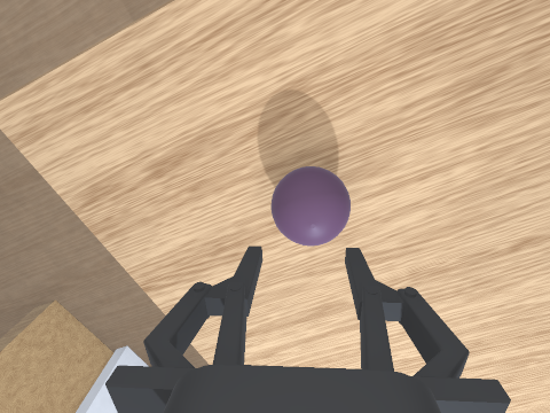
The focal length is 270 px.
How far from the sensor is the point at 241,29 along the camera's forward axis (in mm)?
201

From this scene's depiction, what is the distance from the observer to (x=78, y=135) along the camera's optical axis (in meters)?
0.247

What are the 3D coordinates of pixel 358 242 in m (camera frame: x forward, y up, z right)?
(0.277, -0.038, 0.090)

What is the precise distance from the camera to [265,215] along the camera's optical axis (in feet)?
0.884

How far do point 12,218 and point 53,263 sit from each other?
259mm

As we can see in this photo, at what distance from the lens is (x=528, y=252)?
0.269 meters

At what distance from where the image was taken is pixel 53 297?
146.9cm

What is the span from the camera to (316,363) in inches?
14.44

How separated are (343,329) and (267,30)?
332mm

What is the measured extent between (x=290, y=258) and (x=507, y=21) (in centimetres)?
26.9

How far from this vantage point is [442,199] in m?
0.249

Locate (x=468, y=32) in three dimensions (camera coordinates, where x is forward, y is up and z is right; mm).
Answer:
(190, 130, 146)

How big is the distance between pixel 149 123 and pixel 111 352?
6.117 ft

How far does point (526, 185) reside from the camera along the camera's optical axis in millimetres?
237

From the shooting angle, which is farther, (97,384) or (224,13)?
(97,384)

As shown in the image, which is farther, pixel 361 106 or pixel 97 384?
pixel 97 384
